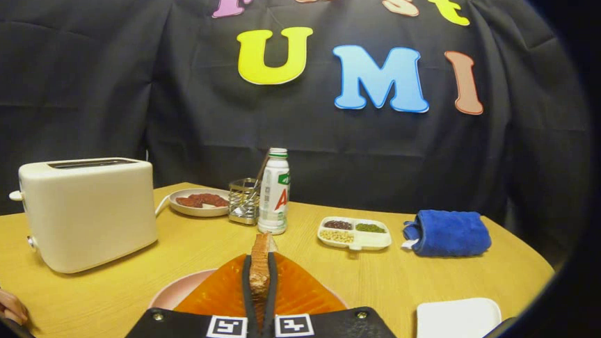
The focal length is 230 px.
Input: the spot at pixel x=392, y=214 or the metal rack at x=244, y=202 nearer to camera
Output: the metal rack at x=244, y=202
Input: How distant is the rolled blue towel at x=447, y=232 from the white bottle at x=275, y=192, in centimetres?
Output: ~15.7 cm
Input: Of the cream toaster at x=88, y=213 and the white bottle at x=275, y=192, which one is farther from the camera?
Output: the white bottle
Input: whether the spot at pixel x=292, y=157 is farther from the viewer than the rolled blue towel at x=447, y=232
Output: yes
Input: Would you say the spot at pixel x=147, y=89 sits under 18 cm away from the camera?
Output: no
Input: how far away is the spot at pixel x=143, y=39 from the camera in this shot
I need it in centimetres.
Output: ~31.4 cm
